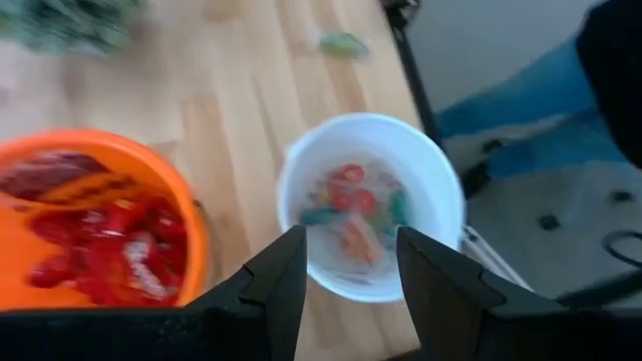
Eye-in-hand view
On the horizontal axis of the image, the gripper is positioned relative to the orange plastic pumpkin bucket at (132, 161) on the right.
Looking at the plant at (58, 26), you'd find the gripper off to the right in this shot.
In this shot, the vertical image direction of the plant at (58, 26) with respect to the orange plastic pumpkin bucket at (132, 161) is up.
